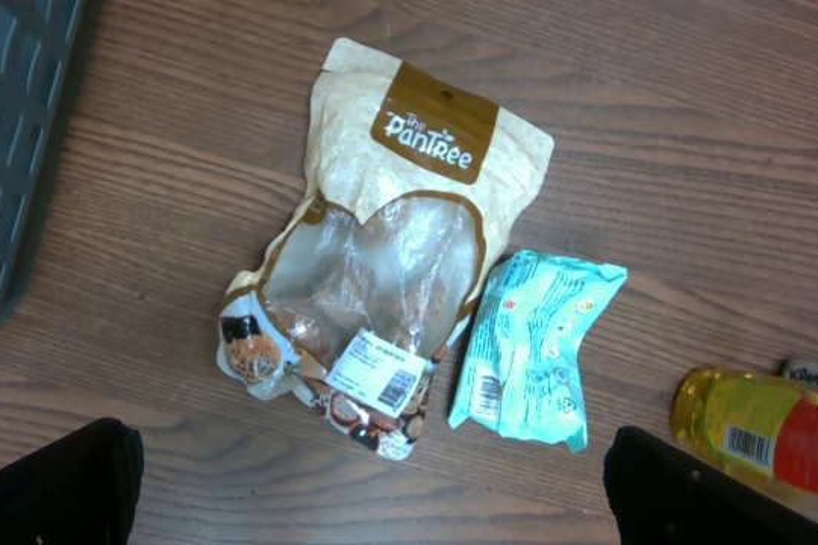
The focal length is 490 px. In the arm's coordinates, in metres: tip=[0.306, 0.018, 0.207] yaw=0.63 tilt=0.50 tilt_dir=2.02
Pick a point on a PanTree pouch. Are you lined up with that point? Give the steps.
PanTree pouch: pixel (343, 318)
Going straight down, the gripper lands at: (336, 346)
Offset right in the picture ≈ 0.004 m
Offset up in the picture ≈ 0.016 m
Picture right, in the arm's axes = (cos(yaw), sin(yaw)) = (cos(0.63), sin(0.63)) = (0.808, 0.589)
Picture up, in the arm's axes = (-sin(yaw), cos(yaw)) = (-0.589, 0.808)
Move = offset right × picture right + offset up × picture up = 0.004 × (0.808, 0.589) + 0.016 × (-0.589, 0.808) = (-0.006, 0.015) m
New position = tip + move = (0.306, 0.018) + (-0.006, 0.015) = (0.300, 0.033) m
Distance to move = √((-0.006)² + 0.015²) = 0.016 m
Lined up (within 0.02 m)? 0.016 < 0.02, so yes
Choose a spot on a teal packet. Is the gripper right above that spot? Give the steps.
Teal packet: pixel (552, 292)
Going straight down, the gripper lands at: (336, 346)
Offset right in the picture ≈ 0.125 m
Offset up in the picture ≈ 0.031 m
Picture right, in the arm's axes = (cos(yaw), sin(yaw)) = (cos(0.63), sin(0.63)) = (0.808, 0.589)
Picture up, in the arm's axes = (-sin(yaw), cos(yaw)) = (-0.589, 0.808)
Move = offset right × picture right + offset up × picture up = 0.125 × (0.808, 0.589) + 0.031 × (-0.589, 0.808) = (0.083, 0.099) m
New position = tip + move = (0.306, 0.018) + (0.083, 0.099) = (0.389, 0.117) m
Distance to move = √(0.083² + 0.099²) = 0.129 m
Lined up (within 0.02 m)? 0.129 ≥ 0.02, so no
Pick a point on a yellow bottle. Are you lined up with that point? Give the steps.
Yellow bottle: pixel (759, 424)
Going straight down, the gripper lands at: (336, 346)
Offset right in the picture ≈ 0.234 m
Offset up in the picture ≈ -0.042 m
Picture right, in the arm's axes = (cos(yaw), sin(yaw)) = (cos(0.63), sin(0.63)) = (0.808, 0.589)
Picture up, in the arm's axes = (-sin(yaw), cos(yaw)) = (-0.589, 0.808)
Move = offset right × picture right + offset up × picture up = 0.234 × (0.808, 0.589) + (-0.042) × (-0.589, 0.808) = (0.214, 0.104) m
New position = tip + move = (0.306, 0.018) + (0.214, 0.104) = (0.520, 0.122) m
Distance to move = √(0.214² + 0.104²) = 0.238 m
Lined up (within 0.02 m)? 0.238 ≥ 0.02, so no
